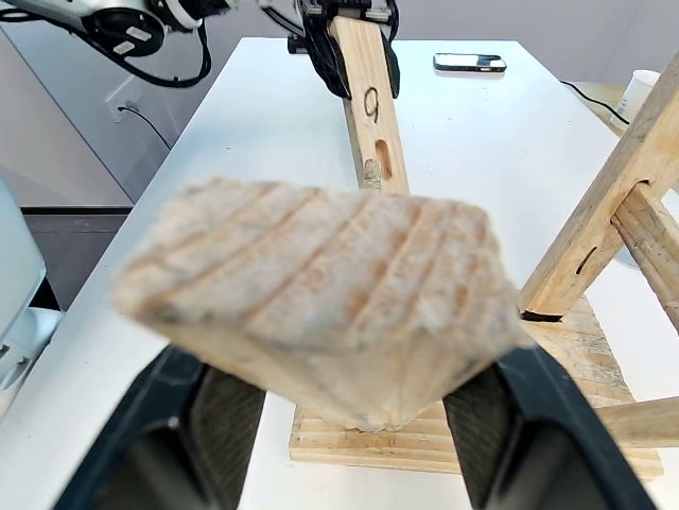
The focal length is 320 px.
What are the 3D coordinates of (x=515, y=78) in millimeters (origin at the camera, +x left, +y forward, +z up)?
(-345, 656, 385)

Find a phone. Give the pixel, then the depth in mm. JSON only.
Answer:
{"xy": [467, 64], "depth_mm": 688}

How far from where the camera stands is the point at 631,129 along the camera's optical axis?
17.5 centimetres

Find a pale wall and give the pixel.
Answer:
(64, 137)

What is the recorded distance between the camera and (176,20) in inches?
11.75

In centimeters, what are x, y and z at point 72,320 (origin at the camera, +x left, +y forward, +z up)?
(24.4, 28.7, -4.7)

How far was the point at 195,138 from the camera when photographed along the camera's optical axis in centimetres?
49.4

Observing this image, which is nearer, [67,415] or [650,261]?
[650,261]

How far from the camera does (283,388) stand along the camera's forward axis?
68mm

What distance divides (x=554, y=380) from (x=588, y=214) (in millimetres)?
187

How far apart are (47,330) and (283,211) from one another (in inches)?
13.33

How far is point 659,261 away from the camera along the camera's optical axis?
16.2 cm

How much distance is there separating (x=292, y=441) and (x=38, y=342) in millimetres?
236

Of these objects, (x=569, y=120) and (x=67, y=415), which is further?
(x=569, y=120)

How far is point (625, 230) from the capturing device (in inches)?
7.33

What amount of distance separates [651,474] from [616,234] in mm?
160

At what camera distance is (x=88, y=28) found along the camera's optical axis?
276mm

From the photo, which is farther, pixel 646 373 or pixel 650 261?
pixel 646 373

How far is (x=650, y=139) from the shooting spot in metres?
0.164
